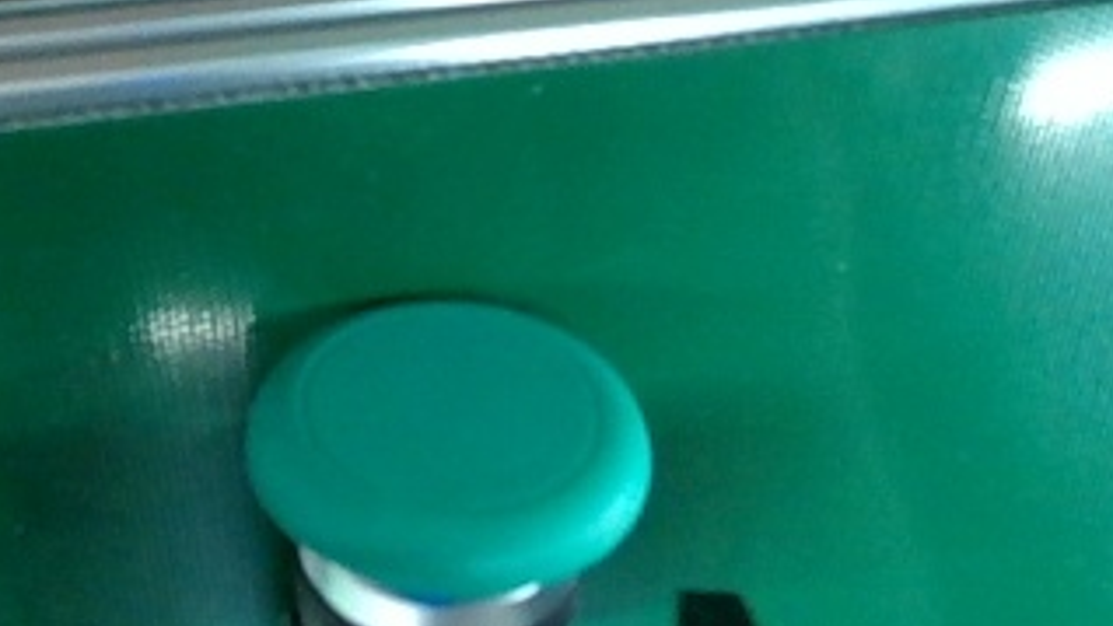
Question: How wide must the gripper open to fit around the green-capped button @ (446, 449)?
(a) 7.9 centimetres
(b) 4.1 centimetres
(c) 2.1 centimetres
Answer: b

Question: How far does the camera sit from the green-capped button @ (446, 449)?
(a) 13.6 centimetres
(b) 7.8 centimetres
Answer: a

